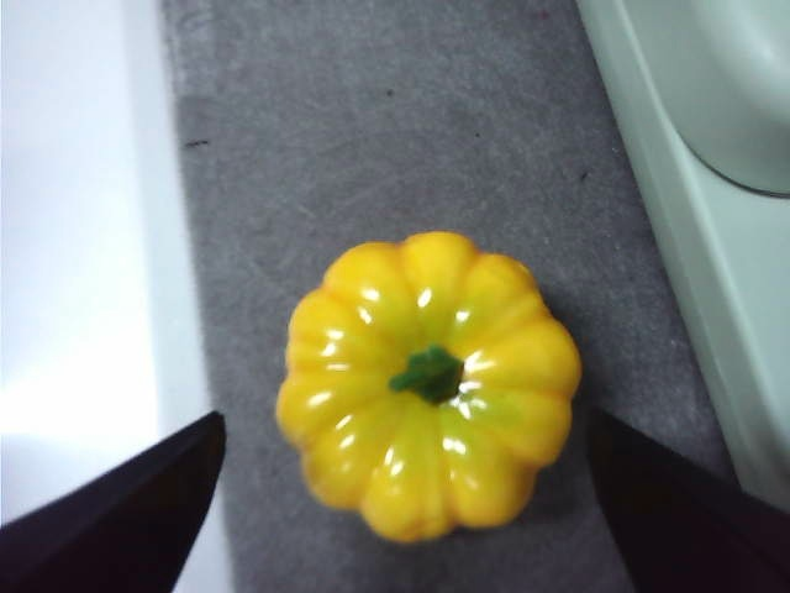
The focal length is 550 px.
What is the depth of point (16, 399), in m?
0.19
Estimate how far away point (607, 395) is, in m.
0.18
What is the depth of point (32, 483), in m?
0.18
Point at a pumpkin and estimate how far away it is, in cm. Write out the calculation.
Position in the image: (431, 384)
Opposite edges: (291, 319), (559, 453)
Size in the image = sqrt((559 - 291)**2 + (453 - 319)**2) = 300 px
Physical size ~ 7.3 cm
Distance = focal length * physical size / size in the image = 550 * 7.3 / 300 = 13.4 cm
